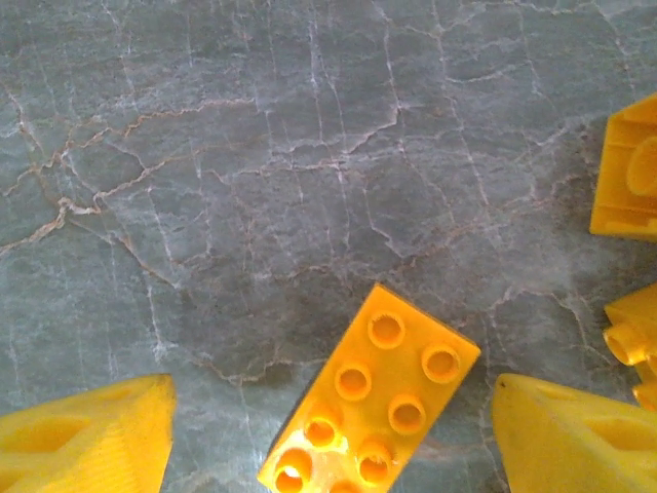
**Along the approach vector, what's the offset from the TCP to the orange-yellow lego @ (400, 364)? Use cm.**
1.1

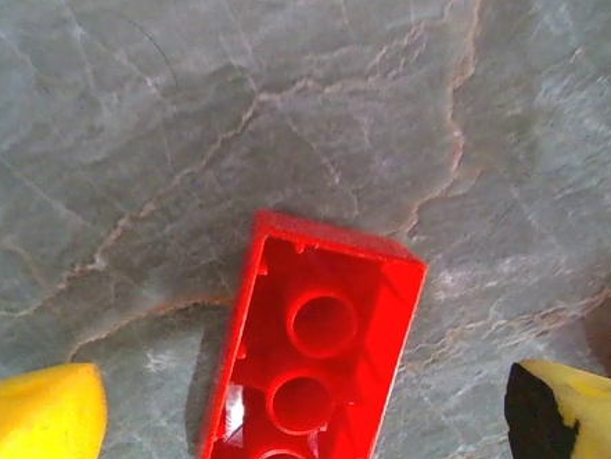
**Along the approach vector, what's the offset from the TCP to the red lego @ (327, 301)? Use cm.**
1.6

